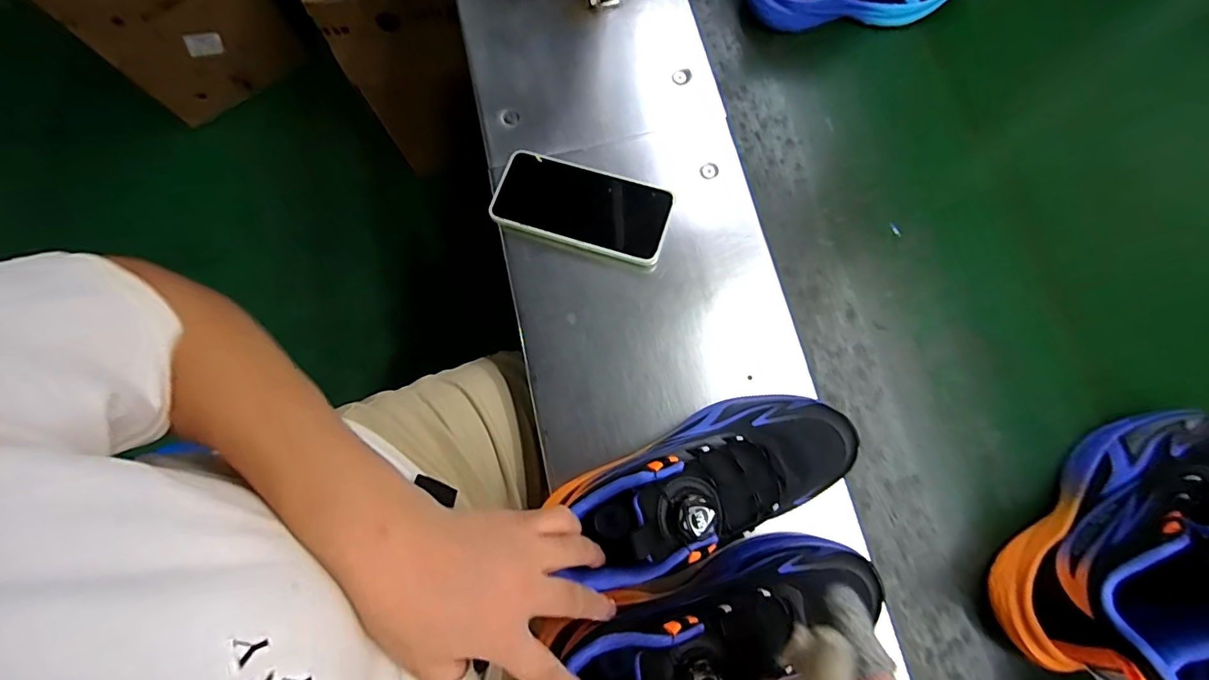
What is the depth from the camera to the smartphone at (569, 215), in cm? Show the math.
Opposite edges: (498, 183), (664, 231)
Physical size parallel to the image plane ~ 16.0 cm
Apparent size = sqrt((664 - 498)**2 + (231 - 183)**2) = 173 px
Focal length ~ 510 px
Depth = focal length * physical size / apparent size = 510 * 16.0 / 173 = 47.2 cm
